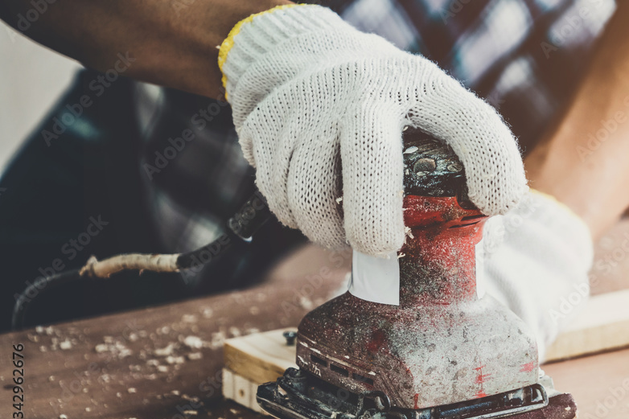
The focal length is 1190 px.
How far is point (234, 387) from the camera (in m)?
0.652
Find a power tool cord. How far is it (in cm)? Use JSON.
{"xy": [146, 261], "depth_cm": 63.3}
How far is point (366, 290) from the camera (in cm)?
57.4
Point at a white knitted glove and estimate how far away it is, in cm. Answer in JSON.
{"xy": [538, 264], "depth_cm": 68.5}
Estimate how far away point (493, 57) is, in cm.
88.7
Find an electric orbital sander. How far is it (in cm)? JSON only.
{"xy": [418, 338], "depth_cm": 55.4}
